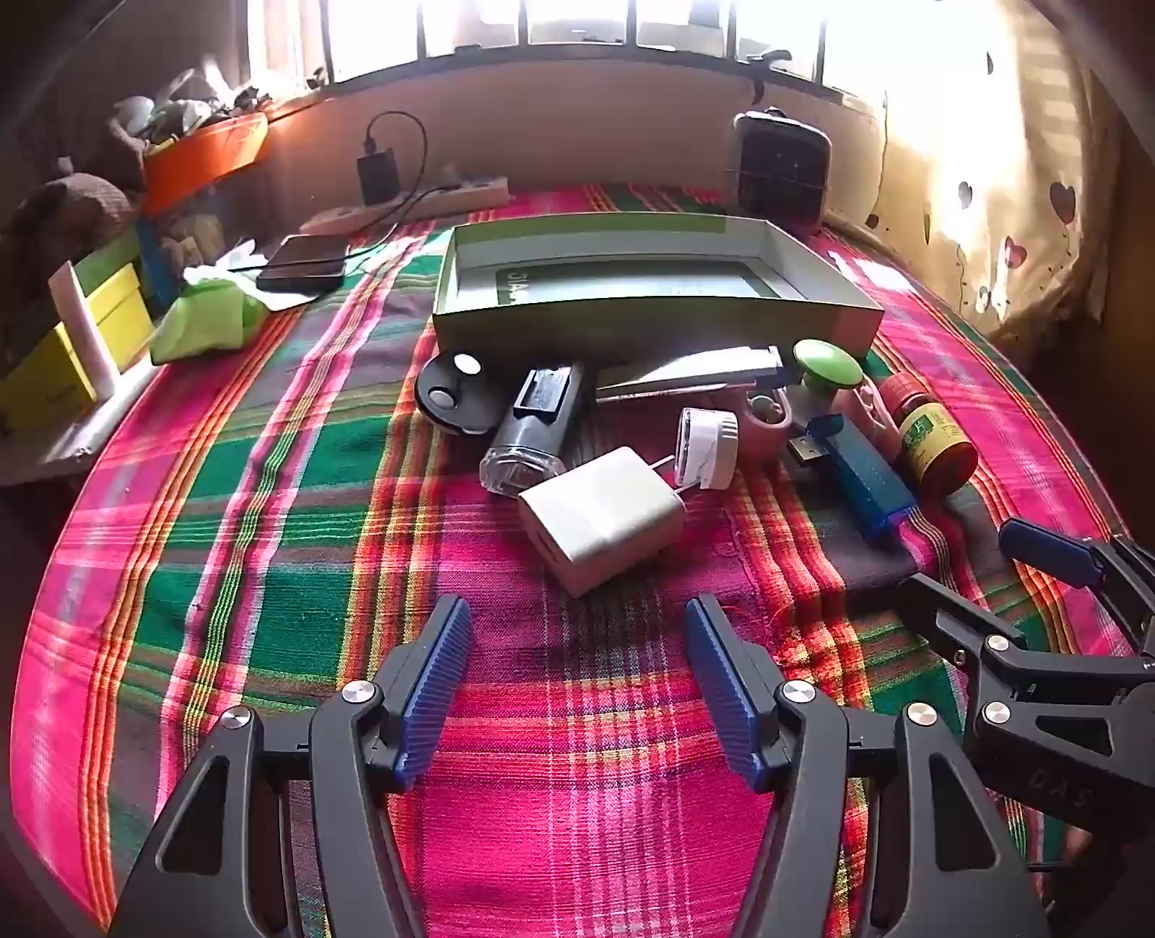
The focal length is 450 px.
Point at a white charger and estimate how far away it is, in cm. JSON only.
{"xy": [603, 516], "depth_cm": 12.5}
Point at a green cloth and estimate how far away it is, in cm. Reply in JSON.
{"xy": [214, 314], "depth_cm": 21.5}
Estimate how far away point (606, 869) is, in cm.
7.9
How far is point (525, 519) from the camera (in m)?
0.138
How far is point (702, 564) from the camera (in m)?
0.136
